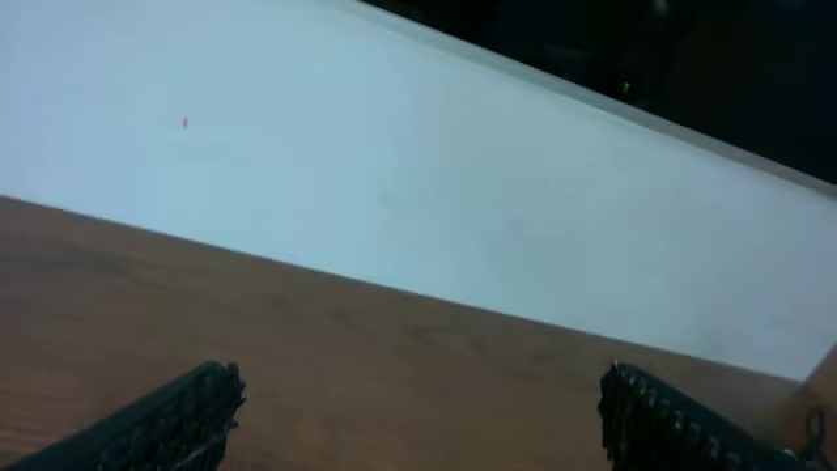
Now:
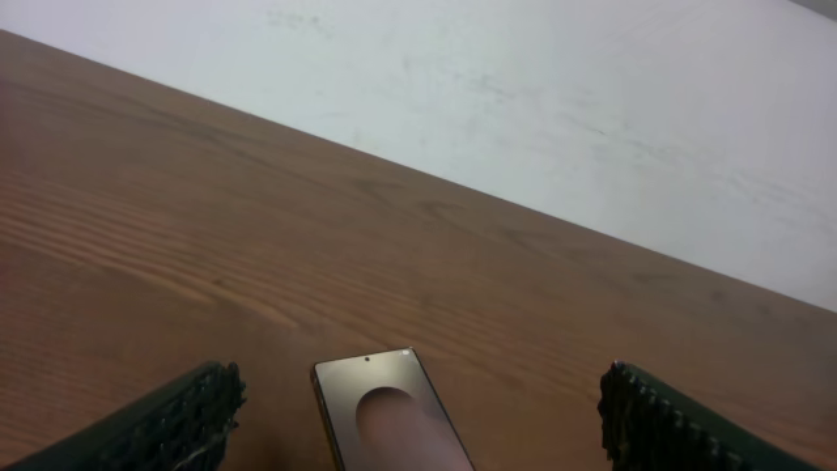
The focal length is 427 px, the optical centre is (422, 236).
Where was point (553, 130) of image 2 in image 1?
[452, 231]
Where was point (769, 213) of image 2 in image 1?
[644, 285]
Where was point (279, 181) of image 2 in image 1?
[191, 312]
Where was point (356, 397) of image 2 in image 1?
out of view
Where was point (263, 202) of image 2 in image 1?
[174, 340]
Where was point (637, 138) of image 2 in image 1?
[525, 232]
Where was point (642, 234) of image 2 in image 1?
[542, 311]
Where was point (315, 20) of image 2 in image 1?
[224, 152]
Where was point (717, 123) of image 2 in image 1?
[589, 217]
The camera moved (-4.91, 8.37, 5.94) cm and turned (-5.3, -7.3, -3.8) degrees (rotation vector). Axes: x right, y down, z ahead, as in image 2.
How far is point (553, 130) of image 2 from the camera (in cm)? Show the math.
Same point in image 1: (452, 231)
Lens distortion: small
Corrected for the turn = (452, 231) rotated by (5.3, 7.3, 3.8) degrees = (509, 195)
Shift in y = 195 - 130 = 65 px
Pixels from centre = 195 - 236 = -41 px
Depth = (focal length * move down - pixels from centre * move ahead) / shift = (427 * 8.37 - (-41) * 5.94) / 65 = (3573.99 - (-243.54)) / 65 = 3817.53 / 65 = 58.7 cm
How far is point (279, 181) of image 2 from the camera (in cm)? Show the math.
Same point in image 1: (191, 312)
Lens distortion: small
Corrected for the turn = (191, 312) rotated by (5.3, 7.3, 3.8) degrees = (256, 256)
Shift in y = 256 - 181 = 75 px
Pixels from centre = 256 - 236 = 20 px
Depth = (focal length * move down - pixels from centre * move ahead) / shift = (427 * 8.37 - 20 * 5.94) / 75 = (3573.99 - 118.8) / 75 = 3455.19 / 75 = 46.1 cm
